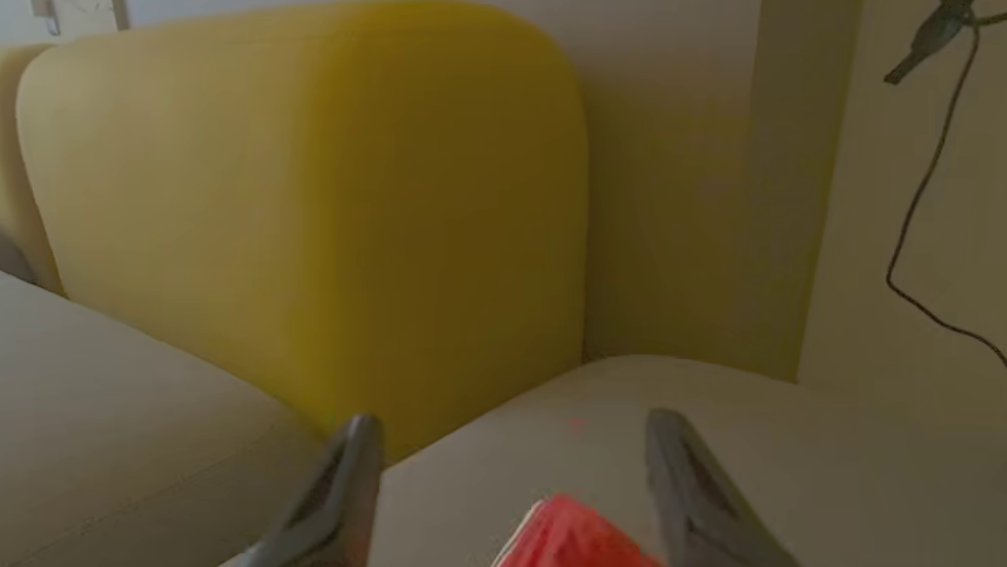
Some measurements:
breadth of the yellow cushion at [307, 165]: 38.9 cm.
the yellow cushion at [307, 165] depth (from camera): 55.7 cm.
